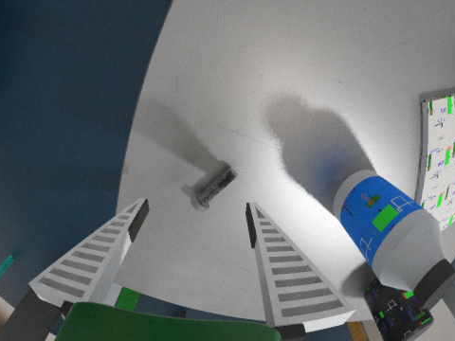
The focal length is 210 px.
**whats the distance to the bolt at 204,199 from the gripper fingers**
about 1.9 cm

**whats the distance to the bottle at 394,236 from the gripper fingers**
about 13.2 cm

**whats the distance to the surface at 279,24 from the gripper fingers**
about 14.1 cm

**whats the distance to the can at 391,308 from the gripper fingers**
about 28.3 cm

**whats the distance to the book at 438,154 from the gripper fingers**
about 25.6 cm

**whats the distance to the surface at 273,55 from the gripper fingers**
about 11.8 cm

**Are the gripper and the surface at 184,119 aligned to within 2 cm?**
no

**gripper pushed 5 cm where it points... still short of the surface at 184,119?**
no

